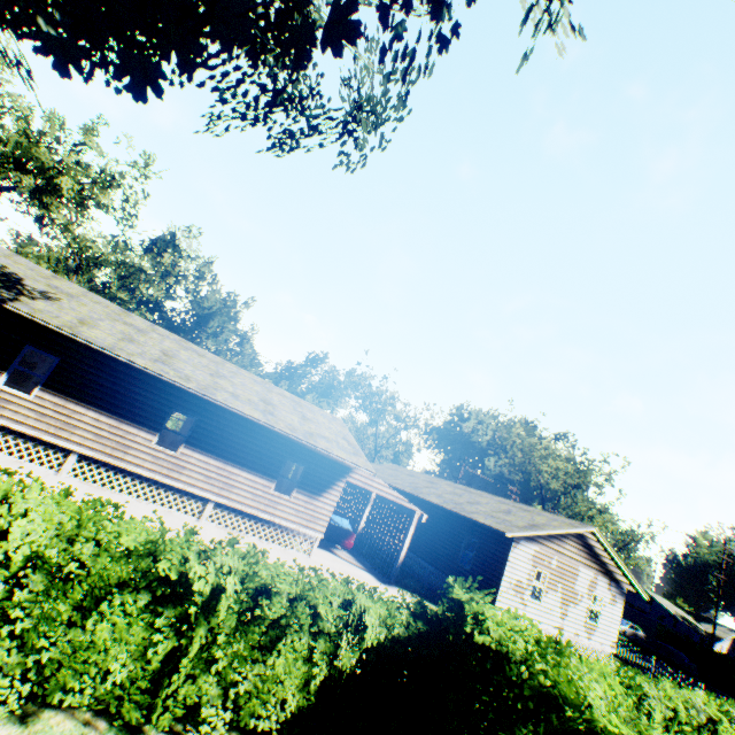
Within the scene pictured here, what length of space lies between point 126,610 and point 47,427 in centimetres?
1116

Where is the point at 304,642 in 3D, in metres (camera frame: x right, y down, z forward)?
(-0.96, 4.21, 5.62)

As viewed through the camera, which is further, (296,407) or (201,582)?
(296,407)

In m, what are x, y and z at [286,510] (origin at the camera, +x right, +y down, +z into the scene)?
(-3.52, 6.22, 15.98)

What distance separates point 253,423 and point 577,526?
1785cm

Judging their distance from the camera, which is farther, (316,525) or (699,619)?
(699,619)

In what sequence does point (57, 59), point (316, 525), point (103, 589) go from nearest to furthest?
1. point (103, 589)
2. point (57, 59)
3. point (316, 525)

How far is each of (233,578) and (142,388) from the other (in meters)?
11.0

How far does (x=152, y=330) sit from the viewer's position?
17.5 meters

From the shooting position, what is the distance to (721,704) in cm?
1120

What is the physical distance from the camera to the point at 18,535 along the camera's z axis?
419 centimetres

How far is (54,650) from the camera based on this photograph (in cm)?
429

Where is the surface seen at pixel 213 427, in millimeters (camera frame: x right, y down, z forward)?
(-6265, 2446, 14906)

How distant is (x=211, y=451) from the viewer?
1482 cm

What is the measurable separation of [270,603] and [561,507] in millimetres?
70646

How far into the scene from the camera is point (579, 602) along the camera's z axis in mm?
20094

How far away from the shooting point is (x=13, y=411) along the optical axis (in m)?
12.2

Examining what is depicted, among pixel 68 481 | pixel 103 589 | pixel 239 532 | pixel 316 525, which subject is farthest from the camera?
pixel 316 525

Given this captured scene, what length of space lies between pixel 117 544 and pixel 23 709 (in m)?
2.21

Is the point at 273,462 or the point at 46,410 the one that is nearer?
the point at 46,410

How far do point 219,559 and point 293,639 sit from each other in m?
1.67

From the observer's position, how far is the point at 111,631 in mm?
4574

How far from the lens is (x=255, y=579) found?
5340mm
